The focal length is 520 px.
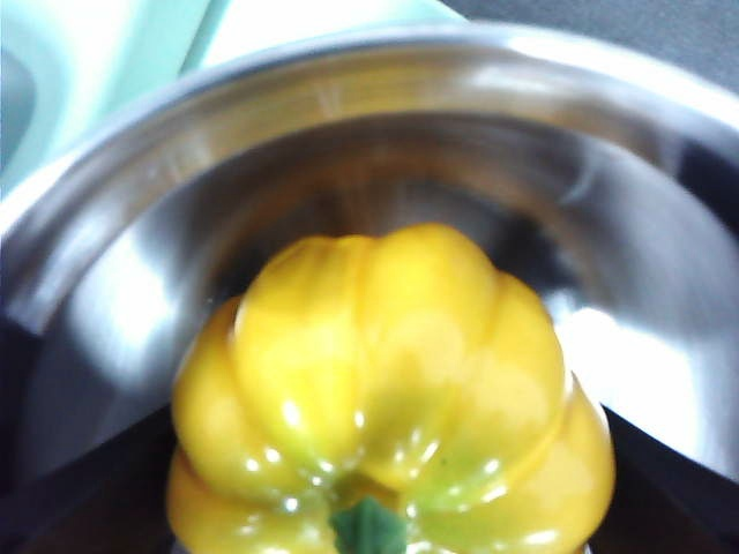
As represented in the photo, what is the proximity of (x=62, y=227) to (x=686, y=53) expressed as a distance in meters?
0.20

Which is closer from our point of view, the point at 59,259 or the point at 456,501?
the point at 456,501

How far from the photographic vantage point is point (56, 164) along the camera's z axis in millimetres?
116

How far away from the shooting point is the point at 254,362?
7.1 cm

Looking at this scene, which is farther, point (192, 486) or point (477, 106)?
point (477, 106)

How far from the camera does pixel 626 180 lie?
118 millimetres

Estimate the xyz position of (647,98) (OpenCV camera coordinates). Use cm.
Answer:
(5.6, -3.7, 10.9)

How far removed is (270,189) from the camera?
12.0 centimetres

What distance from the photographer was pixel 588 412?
3.17 inches

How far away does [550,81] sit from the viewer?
0.11 m

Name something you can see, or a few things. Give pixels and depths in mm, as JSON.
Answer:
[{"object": "pumpkin", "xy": [393, 398], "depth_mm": 66}]

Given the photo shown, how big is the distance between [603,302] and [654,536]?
6.1cm

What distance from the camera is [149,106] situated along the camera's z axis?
0.374 feet

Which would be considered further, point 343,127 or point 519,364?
point 343,127

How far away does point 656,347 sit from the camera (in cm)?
13.0

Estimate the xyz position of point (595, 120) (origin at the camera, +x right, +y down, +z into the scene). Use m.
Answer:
(0.047, -0.033, 0.113)

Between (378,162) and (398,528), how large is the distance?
0.08m

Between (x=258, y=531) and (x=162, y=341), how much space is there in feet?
0.24
